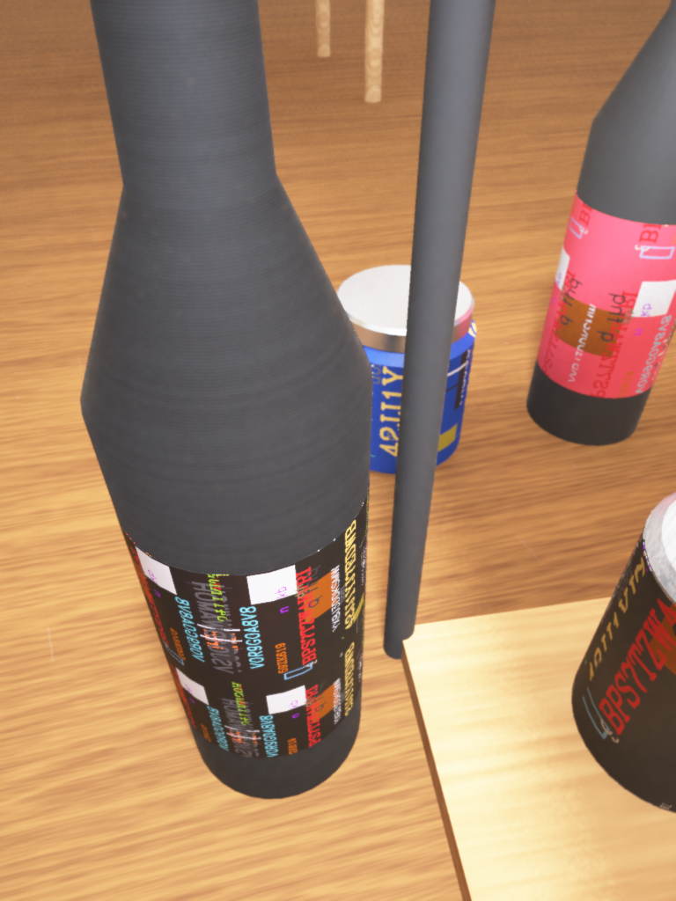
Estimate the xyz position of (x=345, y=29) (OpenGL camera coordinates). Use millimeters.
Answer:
(19, 1045, -1600)

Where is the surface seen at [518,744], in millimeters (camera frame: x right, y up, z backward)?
(75, -121, -266)

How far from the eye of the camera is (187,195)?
124mm

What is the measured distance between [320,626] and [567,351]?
0.28 m

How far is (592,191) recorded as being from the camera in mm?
343

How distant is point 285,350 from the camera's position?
139 mm

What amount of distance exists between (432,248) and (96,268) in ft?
1.77

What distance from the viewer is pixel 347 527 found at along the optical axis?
0.585ft

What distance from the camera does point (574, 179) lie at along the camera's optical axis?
80.3cm

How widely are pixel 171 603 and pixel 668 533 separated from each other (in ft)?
0.51

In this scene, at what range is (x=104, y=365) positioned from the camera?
5.72 inches

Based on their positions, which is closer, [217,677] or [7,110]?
[217,677]

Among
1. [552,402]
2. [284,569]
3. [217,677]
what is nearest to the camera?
[284,569]

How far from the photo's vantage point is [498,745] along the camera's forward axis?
0.27 meters

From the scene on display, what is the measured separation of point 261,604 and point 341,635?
0.147 ft

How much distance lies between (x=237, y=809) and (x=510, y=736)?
0.381ft

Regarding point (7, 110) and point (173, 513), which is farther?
point (7, 110)

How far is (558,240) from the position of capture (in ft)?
2.20

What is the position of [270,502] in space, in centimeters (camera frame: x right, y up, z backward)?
(-1.6, -1.2, -15.2)

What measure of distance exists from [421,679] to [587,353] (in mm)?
221

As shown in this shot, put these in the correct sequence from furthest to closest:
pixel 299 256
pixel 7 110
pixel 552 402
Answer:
pixel 7 110, pixel 552 402, pixel 299 256

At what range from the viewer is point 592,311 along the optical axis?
1.222ft

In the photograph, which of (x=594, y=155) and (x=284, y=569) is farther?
(x=594, y=155)
